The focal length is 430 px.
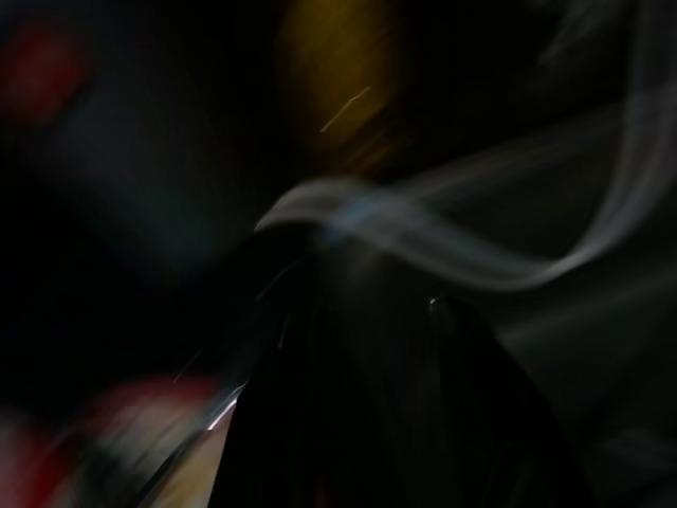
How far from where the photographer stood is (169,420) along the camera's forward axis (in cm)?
21.6

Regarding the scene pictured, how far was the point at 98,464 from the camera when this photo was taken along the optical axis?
20.9cm

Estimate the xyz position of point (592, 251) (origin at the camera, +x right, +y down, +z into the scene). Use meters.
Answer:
(0.225, -0.002, 0.377)

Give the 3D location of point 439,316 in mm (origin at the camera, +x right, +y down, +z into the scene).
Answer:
(20, 13, 86)

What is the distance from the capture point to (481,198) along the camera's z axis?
345 mm

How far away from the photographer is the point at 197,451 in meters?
0.202

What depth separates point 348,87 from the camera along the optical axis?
33.2 cm

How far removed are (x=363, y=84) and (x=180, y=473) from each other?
28.5 centimetres

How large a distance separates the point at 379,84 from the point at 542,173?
0.149 m

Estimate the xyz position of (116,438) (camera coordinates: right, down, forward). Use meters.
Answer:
(-0.113, 0.093, 0.216)

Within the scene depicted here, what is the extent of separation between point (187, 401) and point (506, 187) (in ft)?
0.912

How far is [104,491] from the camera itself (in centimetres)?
20.0

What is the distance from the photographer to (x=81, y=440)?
220mm

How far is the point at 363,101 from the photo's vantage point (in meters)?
0.338

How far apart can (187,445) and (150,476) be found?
2.1cm

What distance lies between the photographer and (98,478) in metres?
0.204

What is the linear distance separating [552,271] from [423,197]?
5.31 inches

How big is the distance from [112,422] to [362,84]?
28.1cm
